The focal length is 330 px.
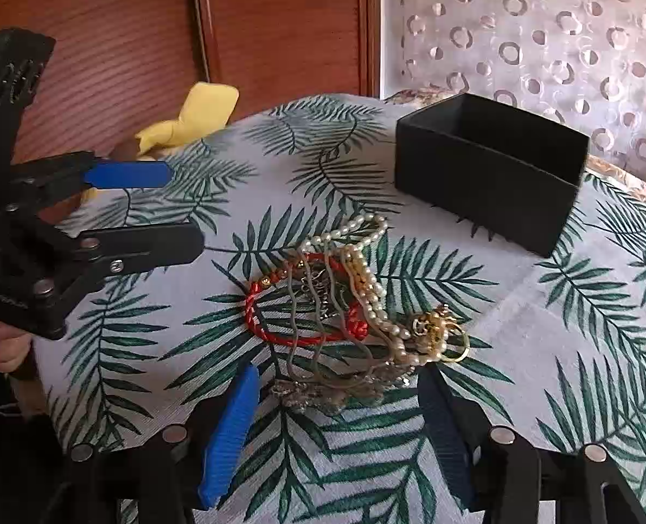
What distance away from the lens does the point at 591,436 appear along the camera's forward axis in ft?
0.320

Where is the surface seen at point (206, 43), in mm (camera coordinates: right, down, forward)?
(-312, -585, 712)

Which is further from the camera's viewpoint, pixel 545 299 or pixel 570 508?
pixel 545 299

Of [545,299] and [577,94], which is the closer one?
[545,299]

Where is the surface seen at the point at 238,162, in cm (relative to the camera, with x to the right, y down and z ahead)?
(-8.1, -9.6, 30.5)

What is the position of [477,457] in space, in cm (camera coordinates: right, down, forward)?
(3.7, 4.7, 6.4)

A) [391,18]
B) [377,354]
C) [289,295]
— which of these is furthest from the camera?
[391,18]

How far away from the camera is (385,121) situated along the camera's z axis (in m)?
0.359

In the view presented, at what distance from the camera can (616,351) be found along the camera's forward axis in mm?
125

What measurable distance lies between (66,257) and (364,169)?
0.231 meters

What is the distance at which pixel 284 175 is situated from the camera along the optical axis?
275mm

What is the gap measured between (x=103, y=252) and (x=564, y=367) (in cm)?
20.6

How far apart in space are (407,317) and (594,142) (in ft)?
6.823

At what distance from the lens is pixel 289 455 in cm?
11.4

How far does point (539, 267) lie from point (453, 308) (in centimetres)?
7.2

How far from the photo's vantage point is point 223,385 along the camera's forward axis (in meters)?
0.140

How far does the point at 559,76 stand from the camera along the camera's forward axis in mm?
1316

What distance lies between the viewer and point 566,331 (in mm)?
140

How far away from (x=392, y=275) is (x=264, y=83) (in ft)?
3.179

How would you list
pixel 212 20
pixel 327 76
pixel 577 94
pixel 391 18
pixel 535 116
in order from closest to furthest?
1. pixel 535 116
2. pixel 212 20
3. pixel 327 76
4. pixel 577 94
5. pixel 391 18

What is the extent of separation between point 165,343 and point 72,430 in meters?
0.075

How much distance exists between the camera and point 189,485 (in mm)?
58

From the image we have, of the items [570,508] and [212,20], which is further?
[212,20]
